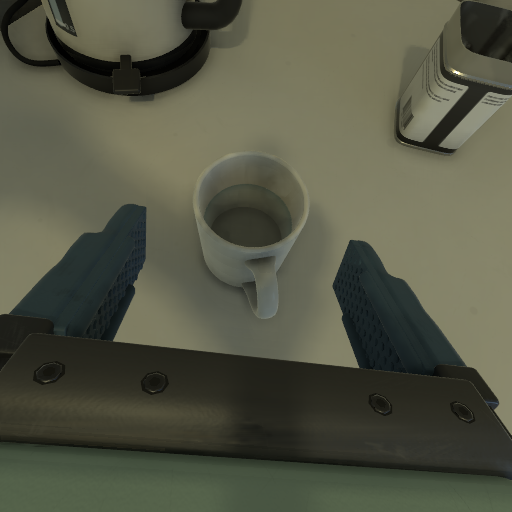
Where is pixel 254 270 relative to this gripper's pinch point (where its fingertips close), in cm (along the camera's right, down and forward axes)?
(0.3, 1.3, 6.1)

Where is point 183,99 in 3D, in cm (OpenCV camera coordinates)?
(-8.2, -17.7, 36.7)

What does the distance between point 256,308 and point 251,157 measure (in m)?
0.111

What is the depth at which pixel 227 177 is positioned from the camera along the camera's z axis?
0.251 metres

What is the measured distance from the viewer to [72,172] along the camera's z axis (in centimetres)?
32.0

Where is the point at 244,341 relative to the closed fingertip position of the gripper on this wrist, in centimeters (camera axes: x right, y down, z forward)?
(-0.6, 7.7, 12.5)

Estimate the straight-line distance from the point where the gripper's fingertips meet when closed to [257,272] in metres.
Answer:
0.061

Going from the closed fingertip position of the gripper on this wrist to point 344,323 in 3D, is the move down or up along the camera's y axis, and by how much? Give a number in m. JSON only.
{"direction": "down", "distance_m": 0.032}

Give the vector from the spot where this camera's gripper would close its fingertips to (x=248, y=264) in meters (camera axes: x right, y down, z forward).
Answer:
(-0.001, 0.009, 0.065)

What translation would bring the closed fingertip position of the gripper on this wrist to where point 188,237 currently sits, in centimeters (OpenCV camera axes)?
(-6.0, -1.4, 15.4)

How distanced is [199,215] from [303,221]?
0.069 m

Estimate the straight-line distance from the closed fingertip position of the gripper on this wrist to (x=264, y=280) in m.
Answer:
0.061

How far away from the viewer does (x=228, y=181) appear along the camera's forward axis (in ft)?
0.841

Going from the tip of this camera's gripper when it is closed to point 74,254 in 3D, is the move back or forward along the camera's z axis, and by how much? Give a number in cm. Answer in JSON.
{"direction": "back", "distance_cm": 5.2}

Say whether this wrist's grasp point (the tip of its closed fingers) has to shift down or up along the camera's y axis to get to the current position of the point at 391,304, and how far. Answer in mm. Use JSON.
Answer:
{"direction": "down", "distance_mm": 20}

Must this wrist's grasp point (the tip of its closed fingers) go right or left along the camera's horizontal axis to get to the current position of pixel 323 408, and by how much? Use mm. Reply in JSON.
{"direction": "right", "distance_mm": 17}

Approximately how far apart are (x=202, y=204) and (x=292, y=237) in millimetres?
74

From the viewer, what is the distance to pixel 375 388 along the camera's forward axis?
0.218ft

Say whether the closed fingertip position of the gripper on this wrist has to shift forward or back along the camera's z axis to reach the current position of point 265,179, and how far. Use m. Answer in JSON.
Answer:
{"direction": "forward", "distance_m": 0.104}

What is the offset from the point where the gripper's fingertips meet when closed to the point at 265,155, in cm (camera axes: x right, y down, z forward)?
(1.1, -6.9, 8.0)
